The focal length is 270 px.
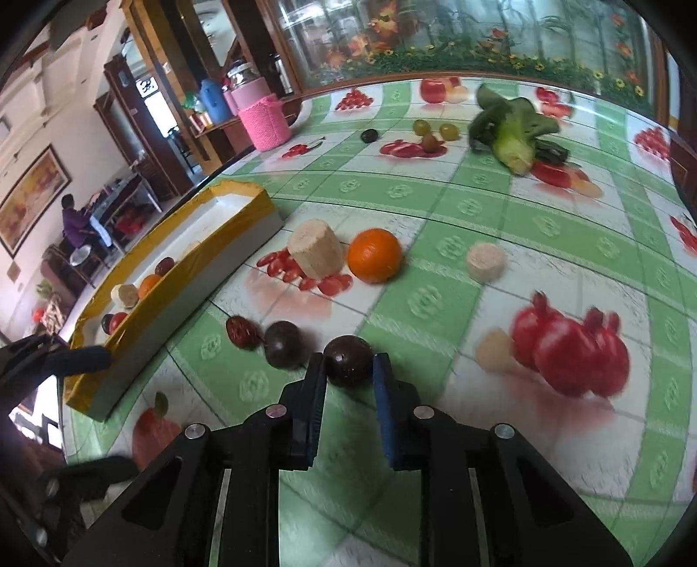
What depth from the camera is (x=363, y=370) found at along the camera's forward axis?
0.400 feet

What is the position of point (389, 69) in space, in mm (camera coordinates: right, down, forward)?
(194, -994, 884)

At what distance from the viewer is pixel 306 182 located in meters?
0.300

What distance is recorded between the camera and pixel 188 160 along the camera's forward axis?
359.3 cm

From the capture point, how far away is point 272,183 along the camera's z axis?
32.9 centimetres

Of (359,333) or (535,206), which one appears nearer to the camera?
(359,333)

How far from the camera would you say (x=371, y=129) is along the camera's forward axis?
0.324m

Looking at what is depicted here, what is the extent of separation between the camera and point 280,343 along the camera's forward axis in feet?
0.470

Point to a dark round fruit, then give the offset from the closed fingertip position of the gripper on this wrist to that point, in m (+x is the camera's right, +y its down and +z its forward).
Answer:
(347, 358), offset (-0.001, -0.006, -0.008)

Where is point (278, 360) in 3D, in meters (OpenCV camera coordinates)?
(-0.038, 0.039, 0.144)

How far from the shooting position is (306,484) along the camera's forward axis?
10.8 centimetres

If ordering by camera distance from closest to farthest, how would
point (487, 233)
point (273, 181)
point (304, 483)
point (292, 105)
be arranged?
point (304, 483)
point (487, 233)
point (273, 181)
point (292, 105)

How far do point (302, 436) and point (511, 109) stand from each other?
322 millimetres

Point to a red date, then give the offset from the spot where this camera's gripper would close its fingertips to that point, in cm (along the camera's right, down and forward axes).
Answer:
(241,331), offset (-7.0, -1.0, 3.6)

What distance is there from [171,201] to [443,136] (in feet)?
13.345

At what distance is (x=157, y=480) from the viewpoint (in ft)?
0.144

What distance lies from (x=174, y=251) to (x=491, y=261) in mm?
354

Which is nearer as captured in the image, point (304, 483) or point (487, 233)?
point (304, 483)

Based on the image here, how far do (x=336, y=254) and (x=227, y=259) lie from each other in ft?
0.331
